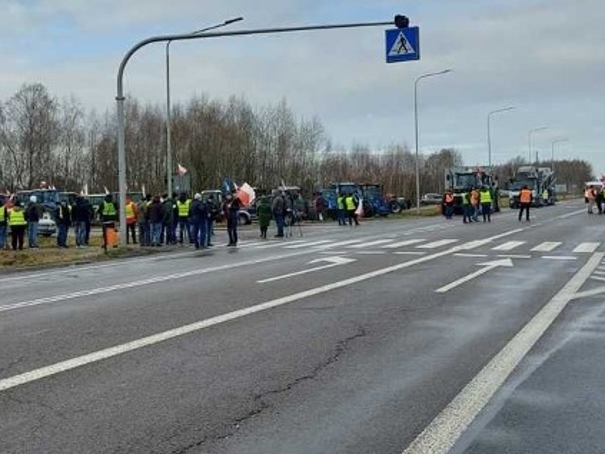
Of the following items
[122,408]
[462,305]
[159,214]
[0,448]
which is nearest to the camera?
[0,448]

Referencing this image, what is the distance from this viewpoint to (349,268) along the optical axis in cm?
1789

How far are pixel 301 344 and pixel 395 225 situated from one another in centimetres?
3519

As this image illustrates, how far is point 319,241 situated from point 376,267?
11.5 metres

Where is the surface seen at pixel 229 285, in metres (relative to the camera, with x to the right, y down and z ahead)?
(-1.27, 1.01, 14.95)

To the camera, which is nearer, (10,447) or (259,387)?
(10,447)

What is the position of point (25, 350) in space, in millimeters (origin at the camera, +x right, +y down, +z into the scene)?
(-2865, 1274, 8802)

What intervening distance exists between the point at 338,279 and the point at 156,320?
5.36 m

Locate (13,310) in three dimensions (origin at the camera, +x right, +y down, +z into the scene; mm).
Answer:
(-4118, 1190, 12111)

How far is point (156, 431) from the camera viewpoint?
592cm

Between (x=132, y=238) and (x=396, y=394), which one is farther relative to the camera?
(x=132, y=238)

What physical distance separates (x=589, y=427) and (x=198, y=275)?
11.6 metres

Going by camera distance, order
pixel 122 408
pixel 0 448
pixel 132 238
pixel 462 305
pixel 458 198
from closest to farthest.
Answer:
1. pixel 0 448
2. pixel 122 408
3. pixel 462 305
4. pixel 132 238
5. pixel 458 198

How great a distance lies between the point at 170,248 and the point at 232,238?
2075mm

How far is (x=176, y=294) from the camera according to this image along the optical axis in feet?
45.1

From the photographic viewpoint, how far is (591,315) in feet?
38.0

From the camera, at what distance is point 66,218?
95.6ft

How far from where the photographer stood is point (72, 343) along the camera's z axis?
920 centimetres

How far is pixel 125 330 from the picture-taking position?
1006cm

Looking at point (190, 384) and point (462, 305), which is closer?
point (190, 384)

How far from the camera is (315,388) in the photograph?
23.7 ft

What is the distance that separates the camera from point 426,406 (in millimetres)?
6706

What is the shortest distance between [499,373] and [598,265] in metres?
12.0
